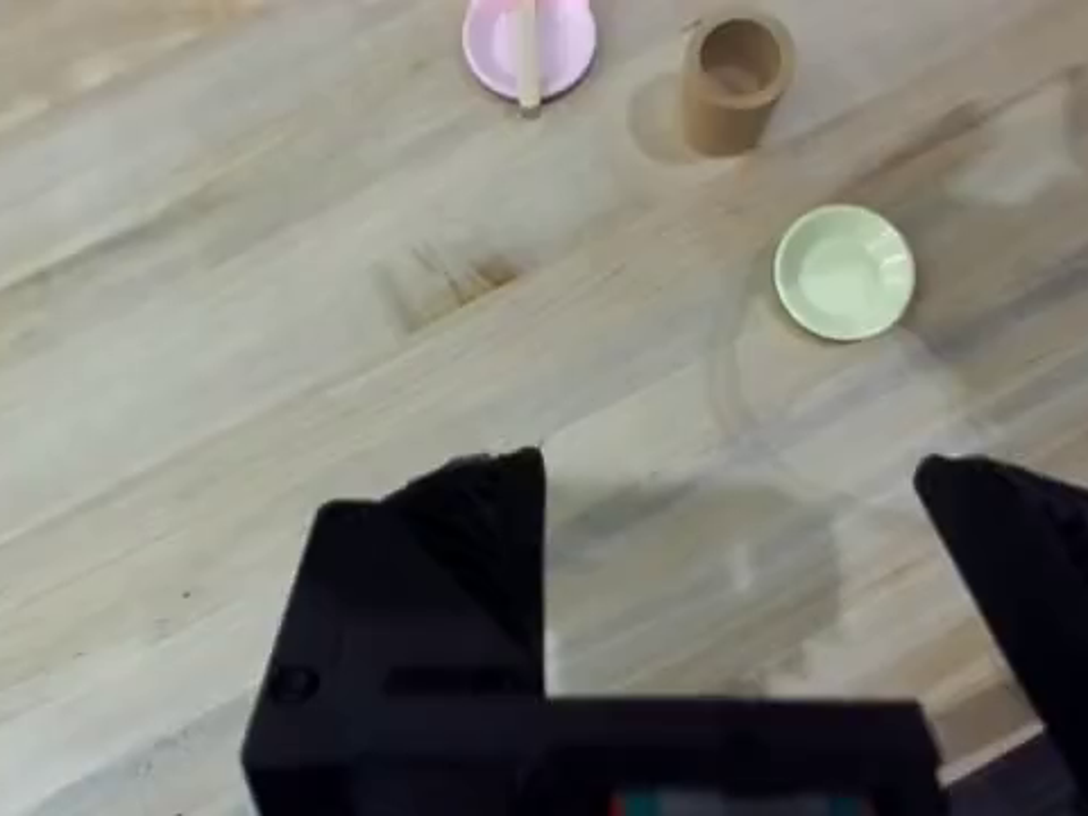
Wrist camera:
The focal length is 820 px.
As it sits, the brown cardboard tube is 58 millimetres tall.
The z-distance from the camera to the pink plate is 497 millimetres.
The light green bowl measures 80 millimetres across.
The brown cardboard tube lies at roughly 467 millimetres from the camera.
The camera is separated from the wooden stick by 495 millimetres.
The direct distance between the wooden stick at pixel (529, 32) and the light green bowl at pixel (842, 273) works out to 234 millimetres.
